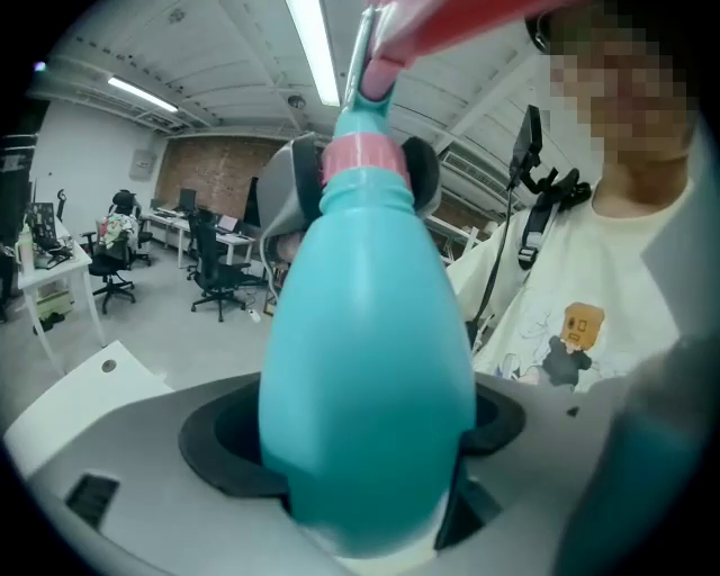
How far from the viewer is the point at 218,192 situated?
2.723m

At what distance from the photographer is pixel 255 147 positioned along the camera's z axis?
8.393ft

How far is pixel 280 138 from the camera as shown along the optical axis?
2443mm

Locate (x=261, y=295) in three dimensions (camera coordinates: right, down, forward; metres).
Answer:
(-1.658, 0.132, 2.659)

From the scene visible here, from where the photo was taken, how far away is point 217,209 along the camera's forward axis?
2.809m

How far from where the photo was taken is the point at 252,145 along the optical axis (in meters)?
2.537

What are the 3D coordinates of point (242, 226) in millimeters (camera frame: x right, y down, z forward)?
(-2271, -1185, 2833)

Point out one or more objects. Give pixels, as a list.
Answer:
- teal spray bottle (367,338)

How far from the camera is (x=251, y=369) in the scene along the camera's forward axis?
1406mm

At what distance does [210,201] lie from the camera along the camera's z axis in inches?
108.34

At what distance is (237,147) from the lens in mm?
2517
